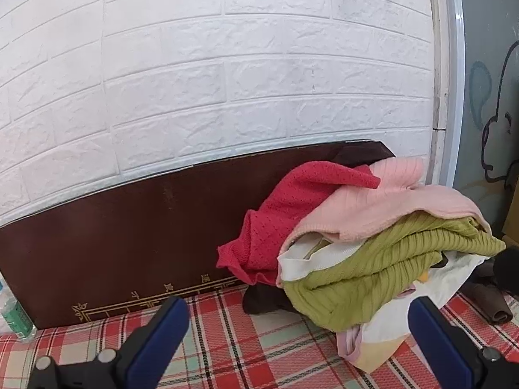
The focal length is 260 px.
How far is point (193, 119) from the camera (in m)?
0.391
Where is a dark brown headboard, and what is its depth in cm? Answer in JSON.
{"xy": [121, 248], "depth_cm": 38.1}
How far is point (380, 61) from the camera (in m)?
0.477
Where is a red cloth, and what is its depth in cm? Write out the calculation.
Location: (249, 256)
Endpoints: (233, 273), (345, 167)
Size in pixels = sqrt((345 - 233)^2 + (273 - 167)^2) = 154 px
Physical size: about 25.1 cm
Distance from the camera = focal length * physical size / size in pixels = 260 * 25.1 / 154 = 42.4 cm
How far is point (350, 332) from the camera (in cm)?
34.5
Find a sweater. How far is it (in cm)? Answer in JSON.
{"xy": [344, 295], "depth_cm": 36.2}
